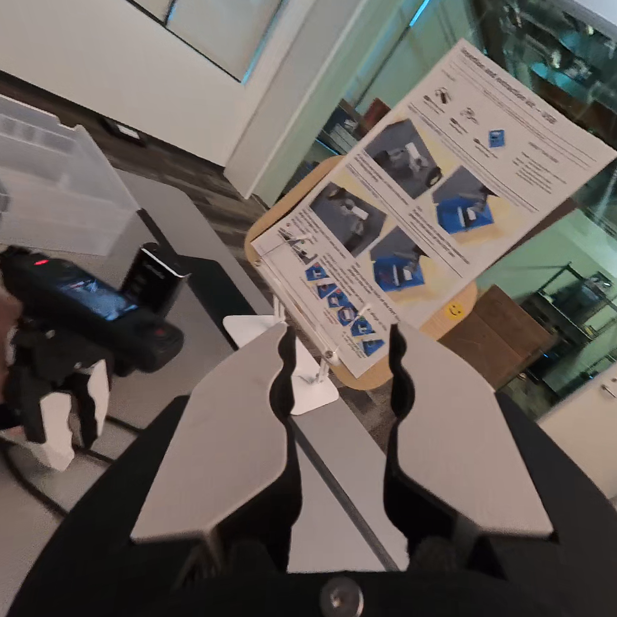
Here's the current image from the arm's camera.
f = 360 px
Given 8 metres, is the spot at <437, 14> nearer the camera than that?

Yep.

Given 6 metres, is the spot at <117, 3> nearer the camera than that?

Yep.

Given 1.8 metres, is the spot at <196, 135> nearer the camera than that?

Nope.

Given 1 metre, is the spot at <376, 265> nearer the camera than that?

Yep.

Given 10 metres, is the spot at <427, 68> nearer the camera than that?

Yep.

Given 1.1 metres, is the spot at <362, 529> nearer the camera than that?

Yep.

